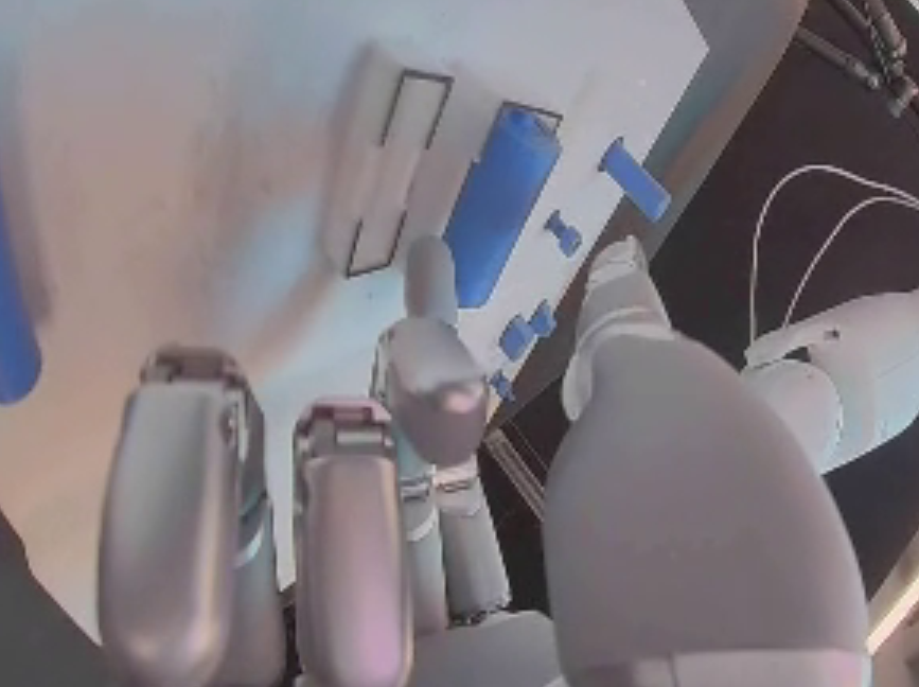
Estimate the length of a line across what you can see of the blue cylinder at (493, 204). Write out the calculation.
True size ≈ 2.4 cm
Edges: (461, 189), (527, 221)
Size in pixels = √((527 - 461)² + (221 - 189)²) = 73 px
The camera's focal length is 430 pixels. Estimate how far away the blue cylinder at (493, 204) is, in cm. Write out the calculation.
Distance = focal length · true size / size in pixels = 430 · 2.4 / 73 = 14.1 cm
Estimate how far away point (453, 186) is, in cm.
13.4
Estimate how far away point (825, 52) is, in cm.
51.5
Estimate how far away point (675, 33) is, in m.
0.214
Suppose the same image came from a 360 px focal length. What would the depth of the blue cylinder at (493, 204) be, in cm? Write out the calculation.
Distance = focal length · true size / size in pixels = 360 · 2.4 / 73 = 11.8 cm
